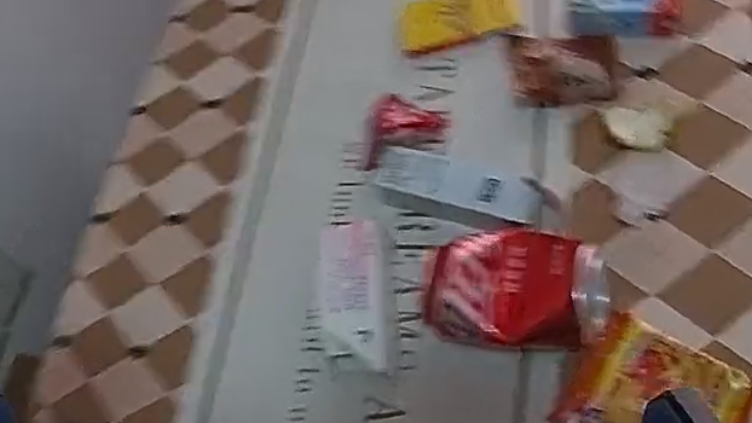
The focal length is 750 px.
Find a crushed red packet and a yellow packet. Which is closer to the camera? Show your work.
Crushed red packet: at (503, 290), depth ≈ 45.1 cm
Yellow packet: at (461, 18), depth ≈ 62.3 cm
Depths: 45.1 < 62.3
Answer: crushed red packet
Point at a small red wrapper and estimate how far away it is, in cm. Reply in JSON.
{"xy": [400, 121], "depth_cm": 56.3}
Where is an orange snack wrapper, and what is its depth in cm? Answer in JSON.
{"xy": [654, 375], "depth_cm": 41.7}
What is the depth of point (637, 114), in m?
0.520
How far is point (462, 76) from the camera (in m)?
0.606
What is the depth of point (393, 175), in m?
0.539
